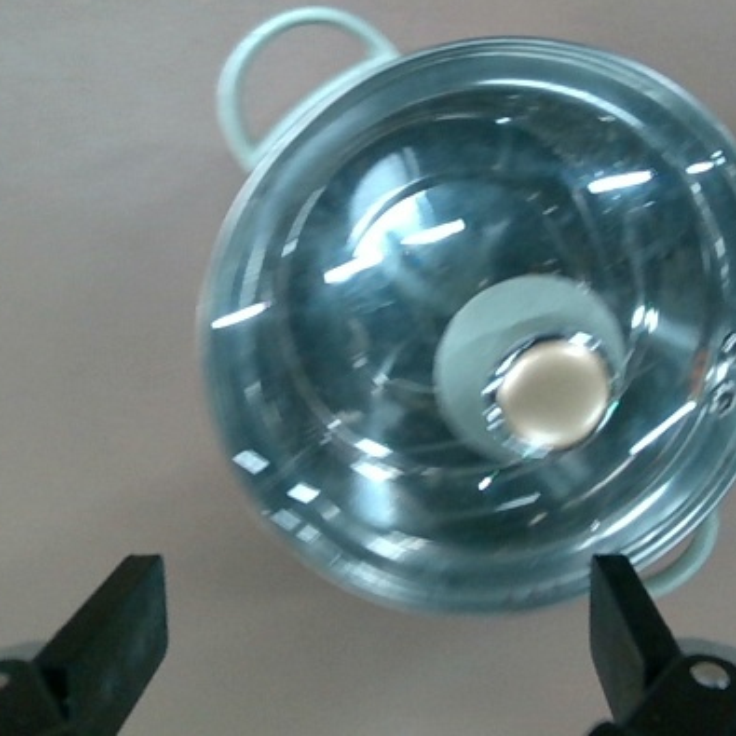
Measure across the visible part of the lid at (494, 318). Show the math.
Actual size ≈ 23.0 cm
Opposite edges: (420, 52), (572, 594)
Size in the image = sqrt((572 - 420)^2 + (594 - 52)^2) = 563 px
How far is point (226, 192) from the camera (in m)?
0.39
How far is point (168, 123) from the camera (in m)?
0.38
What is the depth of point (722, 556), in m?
0.49
